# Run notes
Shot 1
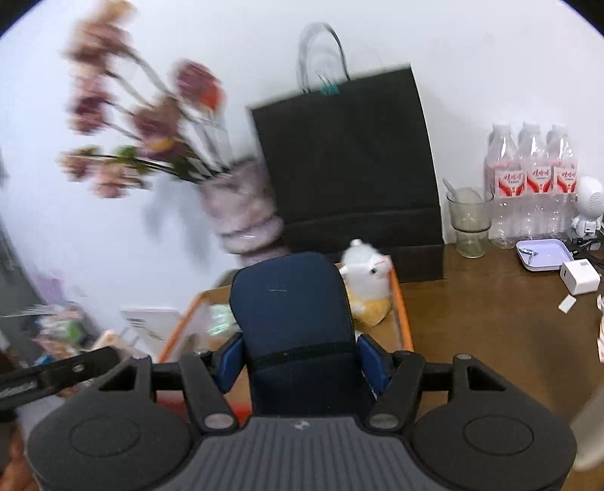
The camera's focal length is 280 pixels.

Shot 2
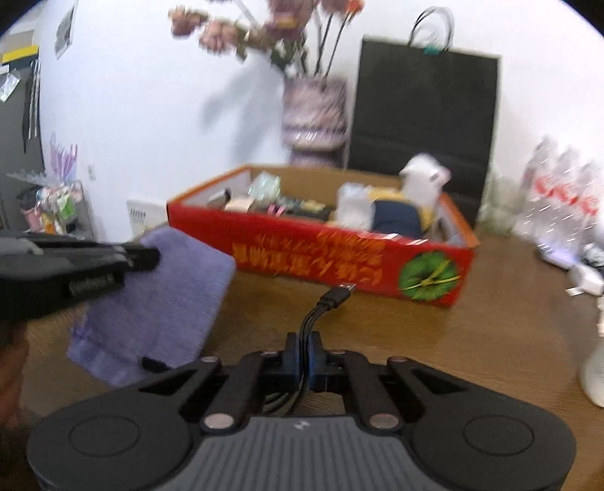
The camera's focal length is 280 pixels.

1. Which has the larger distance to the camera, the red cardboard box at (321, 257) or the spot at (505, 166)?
the spot at (505, 166)
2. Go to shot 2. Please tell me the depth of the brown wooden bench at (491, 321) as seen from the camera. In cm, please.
23.6cm
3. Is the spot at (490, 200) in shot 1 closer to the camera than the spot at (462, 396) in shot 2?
no
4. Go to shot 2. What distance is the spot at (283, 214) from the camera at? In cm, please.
38.5cm
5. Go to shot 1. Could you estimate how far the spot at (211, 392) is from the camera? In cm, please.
6.7cm
